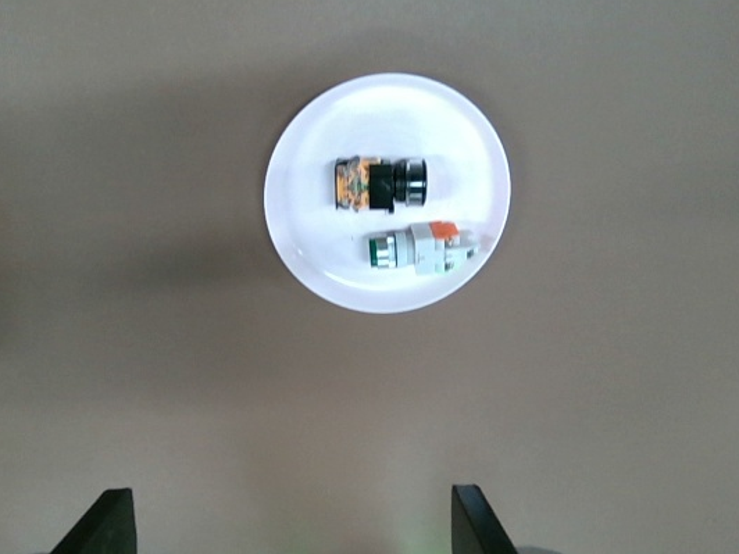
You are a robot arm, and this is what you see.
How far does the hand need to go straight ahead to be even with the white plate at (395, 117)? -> Approximately 24.7 cm
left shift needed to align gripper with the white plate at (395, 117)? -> Nope
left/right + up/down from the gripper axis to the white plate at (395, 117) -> 6.2 cm right, 16.6 cm up
